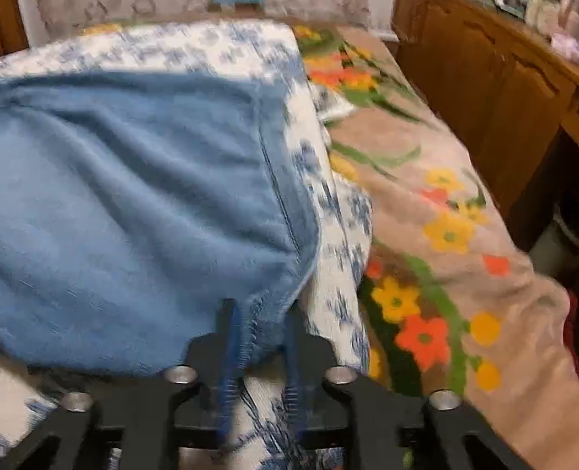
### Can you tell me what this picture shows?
A folded piece of blue fabric lies on a white cloth with a blue floral pattern, beside a colorful flowered fabric, with dark gripper parts along the bottom edge.

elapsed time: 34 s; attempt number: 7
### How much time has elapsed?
34 seconds

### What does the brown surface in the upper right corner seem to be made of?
It seems to be made of wood.

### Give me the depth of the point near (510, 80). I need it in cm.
93.0 cm

